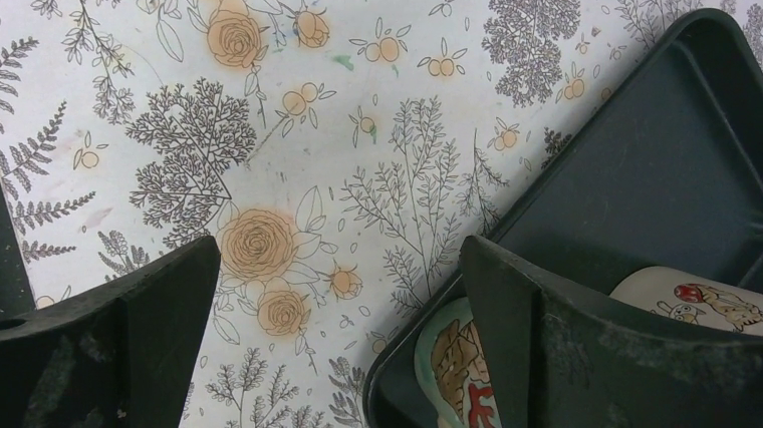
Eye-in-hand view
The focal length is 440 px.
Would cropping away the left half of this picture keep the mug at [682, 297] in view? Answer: yes
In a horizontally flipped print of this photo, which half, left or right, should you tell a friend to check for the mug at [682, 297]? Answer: left
